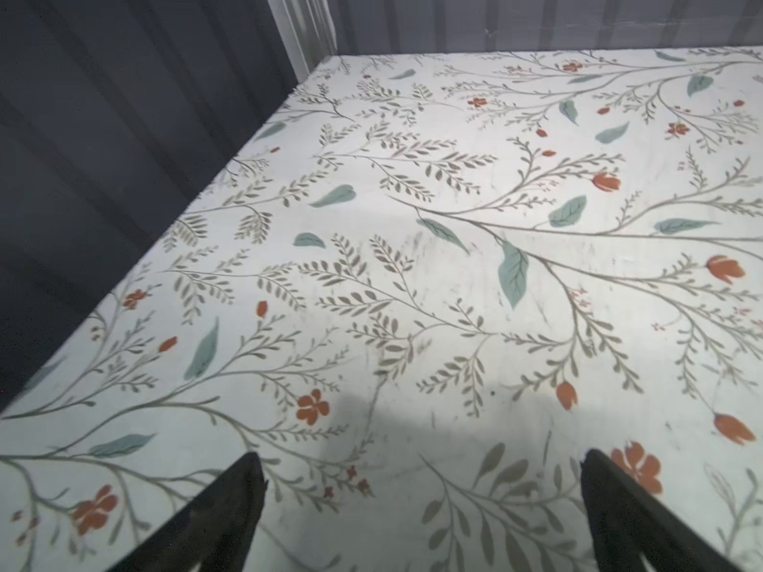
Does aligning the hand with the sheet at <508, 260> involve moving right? yes
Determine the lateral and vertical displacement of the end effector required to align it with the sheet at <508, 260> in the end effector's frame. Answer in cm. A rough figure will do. right 5 centimetres and up 2 centimetres
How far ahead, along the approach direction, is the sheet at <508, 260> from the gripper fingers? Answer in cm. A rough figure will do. 10 centimetres
